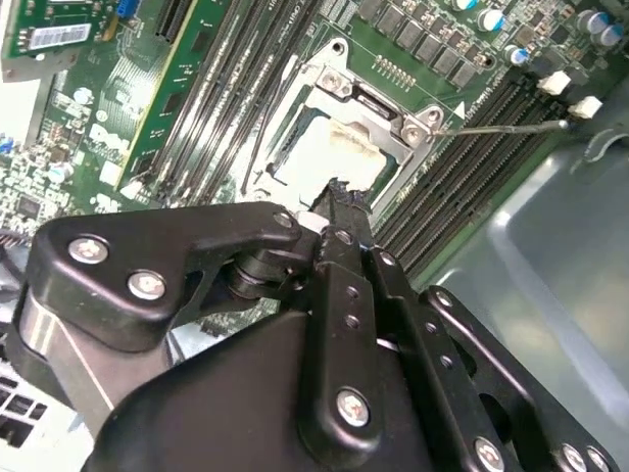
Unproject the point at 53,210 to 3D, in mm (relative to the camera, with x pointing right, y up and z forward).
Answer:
(-148, 14, 227)

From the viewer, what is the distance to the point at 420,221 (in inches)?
8.83

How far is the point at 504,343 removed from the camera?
0.178 m

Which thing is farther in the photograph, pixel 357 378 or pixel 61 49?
pixel 61 49

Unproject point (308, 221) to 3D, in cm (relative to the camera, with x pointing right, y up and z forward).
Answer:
(-0.2, 0.5, 13.4)

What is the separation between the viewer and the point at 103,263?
0.068 m

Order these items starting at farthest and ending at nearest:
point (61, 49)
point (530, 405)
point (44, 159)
point (44, 159)
point (61, 49)
point (530, 405)

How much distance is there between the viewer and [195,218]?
0.093 m

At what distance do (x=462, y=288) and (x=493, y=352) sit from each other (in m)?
0.120

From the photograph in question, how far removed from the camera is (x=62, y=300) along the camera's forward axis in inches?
2.53

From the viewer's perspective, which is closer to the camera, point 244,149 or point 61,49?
point 61,49

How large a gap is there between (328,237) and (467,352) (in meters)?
0.048

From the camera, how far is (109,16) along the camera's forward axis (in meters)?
0.162

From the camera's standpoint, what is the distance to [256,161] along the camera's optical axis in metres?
0.207

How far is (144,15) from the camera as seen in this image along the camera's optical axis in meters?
0.175

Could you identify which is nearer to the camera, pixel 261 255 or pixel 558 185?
pixel 261 255

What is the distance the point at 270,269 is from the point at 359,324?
0.034 m

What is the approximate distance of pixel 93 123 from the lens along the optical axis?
20.0cm

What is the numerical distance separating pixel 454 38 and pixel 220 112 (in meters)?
0.112

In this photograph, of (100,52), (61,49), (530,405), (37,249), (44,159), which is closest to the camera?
(37,249)

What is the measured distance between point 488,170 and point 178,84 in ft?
0.511

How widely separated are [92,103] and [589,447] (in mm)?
228

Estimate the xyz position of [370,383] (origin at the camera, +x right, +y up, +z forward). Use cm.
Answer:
(0.9, -2.5, 6.9)
